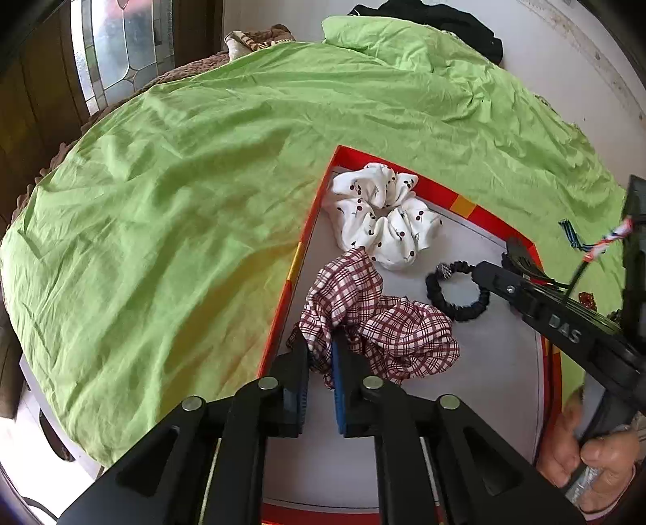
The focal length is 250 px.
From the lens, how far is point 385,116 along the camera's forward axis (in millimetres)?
302

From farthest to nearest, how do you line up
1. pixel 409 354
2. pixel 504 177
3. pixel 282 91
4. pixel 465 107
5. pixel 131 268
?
pixel 465 107 → pixel 504 177 → pixel 282 91 → pixel 131 268 → pixel 409 354

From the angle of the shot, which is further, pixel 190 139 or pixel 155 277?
pixel 190 139

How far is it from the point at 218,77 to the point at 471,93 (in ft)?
1.603

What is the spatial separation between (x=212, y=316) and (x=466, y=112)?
1.820 feet

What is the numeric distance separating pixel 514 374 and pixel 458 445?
0.610ft

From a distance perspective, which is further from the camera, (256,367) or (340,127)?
(340,127)

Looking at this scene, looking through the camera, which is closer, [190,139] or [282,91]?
[190,139]

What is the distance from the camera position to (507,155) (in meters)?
0.375

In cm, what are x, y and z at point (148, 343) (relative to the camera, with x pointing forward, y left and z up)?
(11.1, 9.8, -4.1)

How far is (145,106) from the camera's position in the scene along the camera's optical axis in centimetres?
20.7

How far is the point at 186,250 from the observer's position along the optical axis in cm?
14.4

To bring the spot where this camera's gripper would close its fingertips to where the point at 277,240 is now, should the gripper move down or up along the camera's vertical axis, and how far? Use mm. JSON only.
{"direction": "up", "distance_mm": 56}

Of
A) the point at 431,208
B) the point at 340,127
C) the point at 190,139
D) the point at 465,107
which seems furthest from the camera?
the point at 465,107

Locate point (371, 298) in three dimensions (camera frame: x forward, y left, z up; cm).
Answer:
(11.1, -2.3, -1.3)

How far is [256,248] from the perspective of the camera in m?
0.161

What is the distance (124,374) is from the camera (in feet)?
0.332

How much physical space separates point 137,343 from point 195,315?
42mm

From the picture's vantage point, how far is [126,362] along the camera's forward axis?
0.104 meters

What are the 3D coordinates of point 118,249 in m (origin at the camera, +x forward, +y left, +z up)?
(0.134, 0.146, 0.015)

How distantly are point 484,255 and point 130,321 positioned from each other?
303mm

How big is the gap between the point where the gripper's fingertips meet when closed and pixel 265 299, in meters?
0.042

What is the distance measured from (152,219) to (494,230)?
326mm

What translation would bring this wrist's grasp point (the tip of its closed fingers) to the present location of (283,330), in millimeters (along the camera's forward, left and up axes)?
(5, 21, 1)

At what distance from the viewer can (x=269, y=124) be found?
219mm

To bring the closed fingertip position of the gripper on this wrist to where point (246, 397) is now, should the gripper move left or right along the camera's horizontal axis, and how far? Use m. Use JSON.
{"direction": "left", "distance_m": 0.023}

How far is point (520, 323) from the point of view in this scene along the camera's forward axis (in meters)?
0.185
